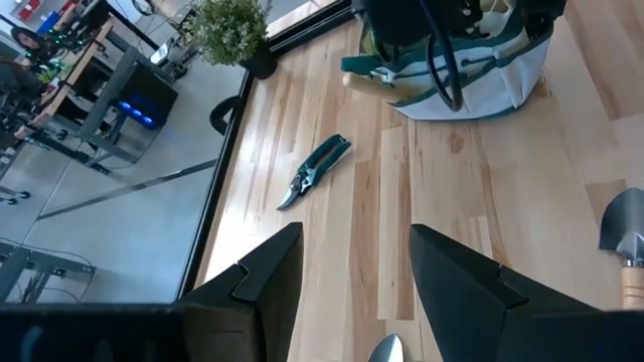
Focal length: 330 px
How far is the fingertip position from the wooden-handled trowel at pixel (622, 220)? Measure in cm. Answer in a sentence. The straight-line distance between the gripper tips and the wooden-handled trowel at pixel (622, 220) is 32.4 centimetres.
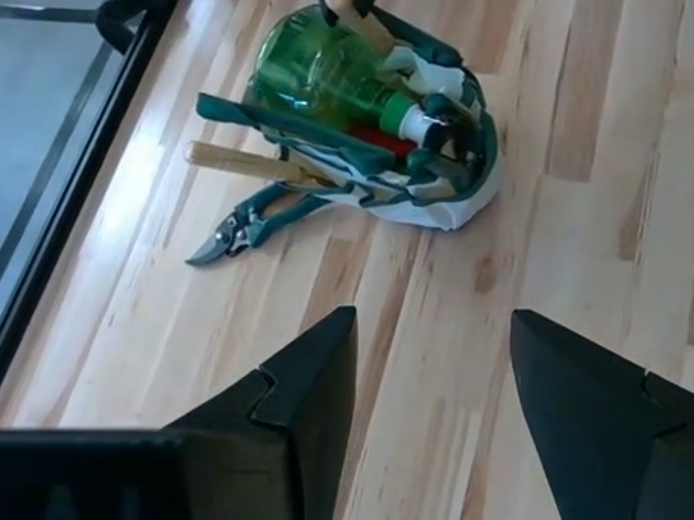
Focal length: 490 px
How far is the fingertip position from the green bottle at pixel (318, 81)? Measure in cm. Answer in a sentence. The straight-line distance between the gripper tips and the green bottle at pixel (318, 81) is 27.9 centimetres.
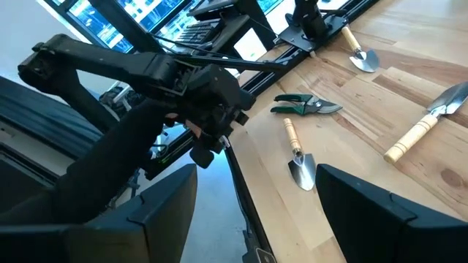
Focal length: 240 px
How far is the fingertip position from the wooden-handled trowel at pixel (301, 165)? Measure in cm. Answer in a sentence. The straight-line distance between the gripper tips and the wooden-handled trowel at pixel (301, 165) is 33.5 centimetres.
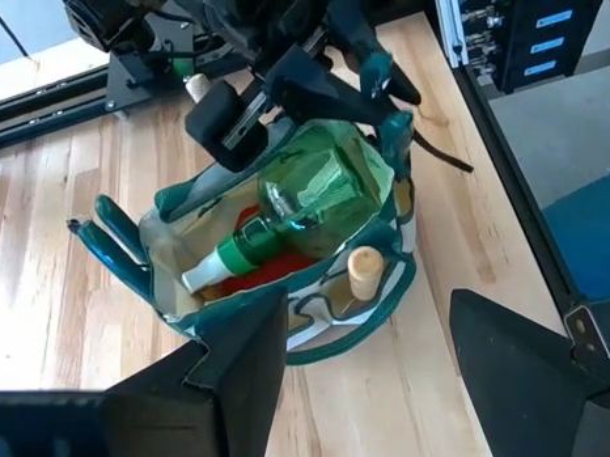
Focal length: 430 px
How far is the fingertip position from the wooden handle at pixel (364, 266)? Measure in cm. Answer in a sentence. The straight-line distance between the gripper tips and the wooden handle at pixel (364, 266) is 13.8 centimetres.
